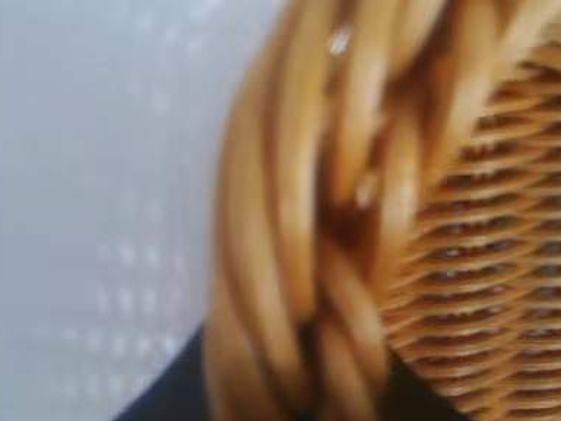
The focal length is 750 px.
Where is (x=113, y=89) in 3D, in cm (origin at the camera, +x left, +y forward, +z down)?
(3.2, 14.3, -2.3)

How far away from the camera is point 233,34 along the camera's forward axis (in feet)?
0.474

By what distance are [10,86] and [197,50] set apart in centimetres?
3.5

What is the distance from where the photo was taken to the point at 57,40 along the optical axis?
0.138m

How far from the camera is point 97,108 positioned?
0.473 feet

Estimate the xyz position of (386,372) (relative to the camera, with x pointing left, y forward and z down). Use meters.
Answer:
(-0.013, 0.091, 0.019)

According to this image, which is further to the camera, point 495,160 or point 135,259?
point 135,259

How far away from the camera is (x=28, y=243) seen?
151mm

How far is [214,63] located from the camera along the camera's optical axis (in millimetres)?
146

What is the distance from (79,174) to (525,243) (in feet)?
0.285

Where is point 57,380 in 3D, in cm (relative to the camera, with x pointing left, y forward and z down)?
(4.7, 16.3, 3.6)

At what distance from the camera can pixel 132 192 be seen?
0.497 feet

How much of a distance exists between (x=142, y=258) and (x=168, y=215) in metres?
0.011

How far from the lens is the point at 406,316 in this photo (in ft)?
0.469

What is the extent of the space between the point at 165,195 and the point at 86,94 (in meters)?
0.025

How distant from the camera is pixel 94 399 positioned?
0.547ft

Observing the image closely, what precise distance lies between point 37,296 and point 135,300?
20 millimetres

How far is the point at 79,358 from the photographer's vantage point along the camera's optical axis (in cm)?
16.2

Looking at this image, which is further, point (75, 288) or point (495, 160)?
point (75, 288)

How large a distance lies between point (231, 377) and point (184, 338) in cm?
8.1
